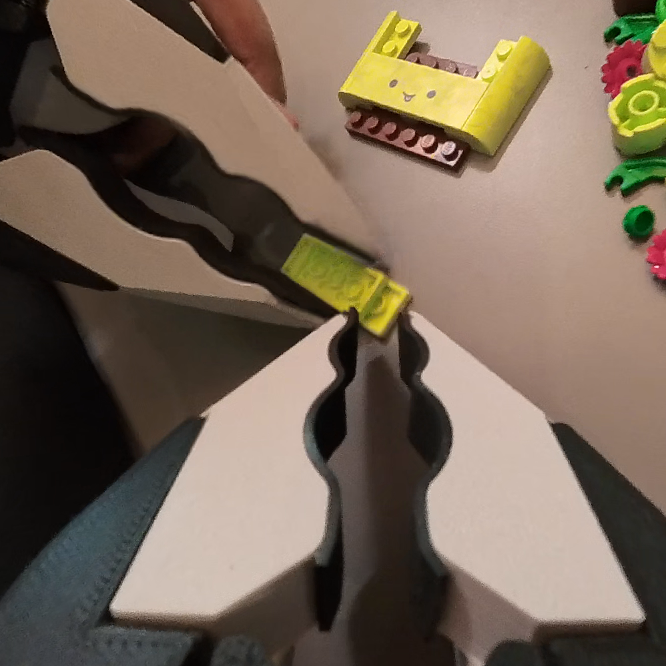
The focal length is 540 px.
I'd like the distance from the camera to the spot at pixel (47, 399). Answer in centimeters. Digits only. 20
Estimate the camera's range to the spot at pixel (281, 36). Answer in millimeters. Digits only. 230
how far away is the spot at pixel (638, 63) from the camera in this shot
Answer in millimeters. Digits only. 138
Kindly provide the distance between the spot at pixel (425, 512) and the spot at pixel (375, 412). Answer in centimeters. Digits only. 8
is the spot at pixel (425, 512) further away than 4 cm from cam yes
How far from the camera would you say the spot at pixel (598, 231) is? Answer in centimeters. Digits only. 14
